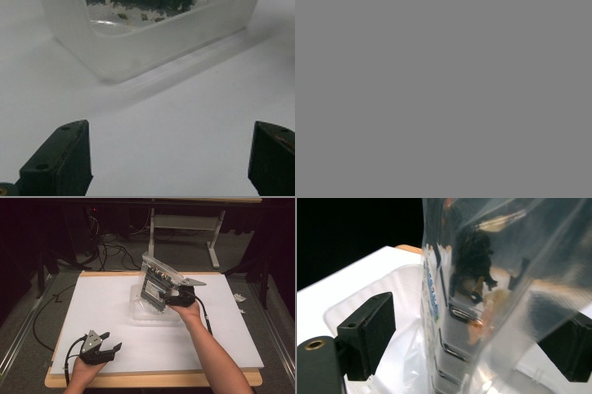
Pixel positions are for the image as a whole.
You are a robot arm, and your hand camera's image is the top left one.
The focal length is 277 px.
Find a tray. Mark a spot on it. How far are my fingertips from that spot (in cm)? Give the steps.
Where the fingertips would meet: pixel (167, 143), depth ≈ 11.4 cm
Tray: pixel (129, 42), depth ≈ 23.0 cm
Ahead = object depth − fingertip depth = 23.0 − 11.4 = 11.6 cm
Right of the fingertips ≈ -2.2 cm
Down from the fingertips ≈ -7.6 cm
Total distance = √(ahead² + right² + down²) = √(11.6² + (-2.2)² + (-7.6)²) = 14.0 cm
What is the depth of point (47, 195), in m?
0.069
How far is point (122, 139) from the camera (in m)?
0.213
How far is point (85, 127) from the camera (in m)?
0.097
